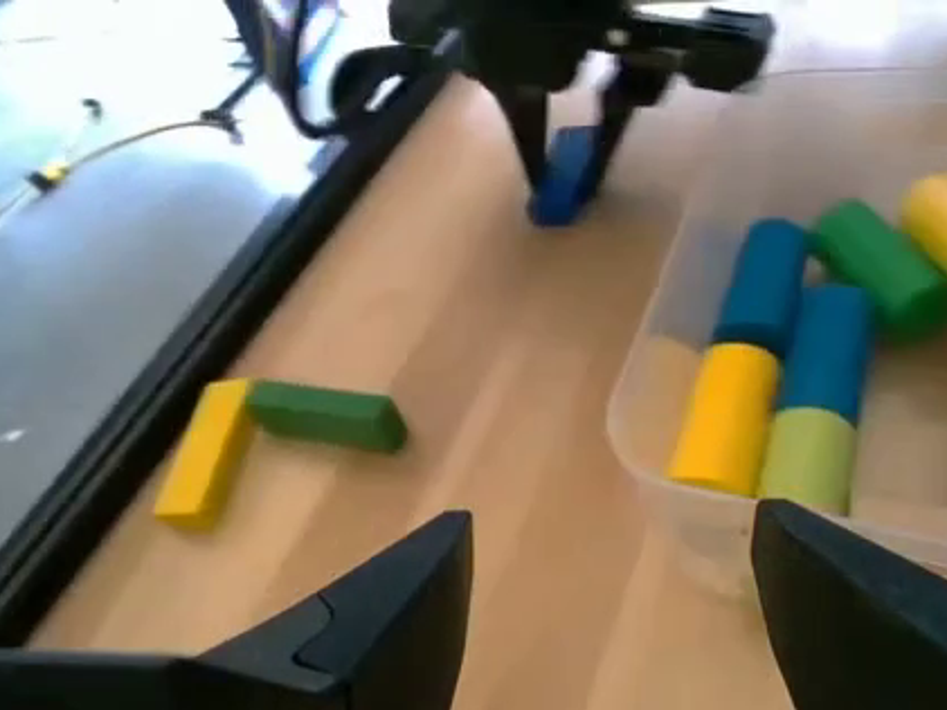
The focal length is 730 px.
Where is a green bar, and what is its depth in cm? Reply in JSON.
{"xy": [329, 414], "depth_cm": 32.0}
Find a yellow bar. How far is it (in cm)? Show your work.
Location: (201, 450)
Opposite edges: (178, 524), (244, 379)
Size in pixels = √((244 - 178)² + (524 - 379)²) = 159 px
Actual size ≈ 7.7 cm
Depth = focal length · actual size / size in pixels = 730 · 7.7 / 159 = 35.4 cm
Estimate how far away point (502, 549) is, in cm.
28.4
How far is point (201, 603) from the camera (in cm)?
30.5
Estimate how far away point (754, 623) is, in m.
0.243
